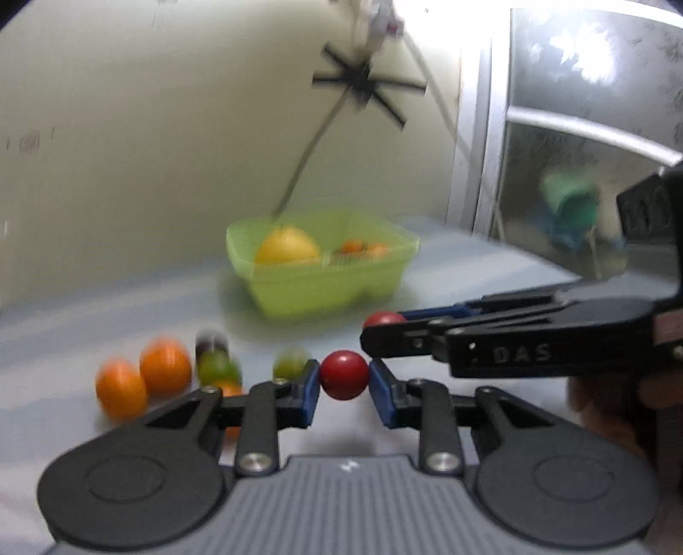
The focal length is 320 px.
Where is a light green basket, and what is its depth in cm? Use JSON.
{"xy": [288, 290], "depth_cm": 24.9}
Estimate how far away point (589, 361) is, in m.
0.086
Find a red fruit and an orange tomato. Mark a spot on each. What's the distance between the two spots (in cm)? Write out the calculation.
Red fruit: pixel (345, 372), depth ≈ 13.8 cm
Orange tomato: pixel (119, 384), depth ≈ 14.9 cm
Offset in the image plane ≈ 13.7 cm
Depth offset = 14.9 - 13.8 = 1.1 cm
Distance = √(offset in the image plane² + depth offset²) = √(13.7² + 1.1²) = 13.7 cm
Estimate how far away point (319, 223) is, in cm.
40.4
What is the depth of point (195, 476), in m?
0.051
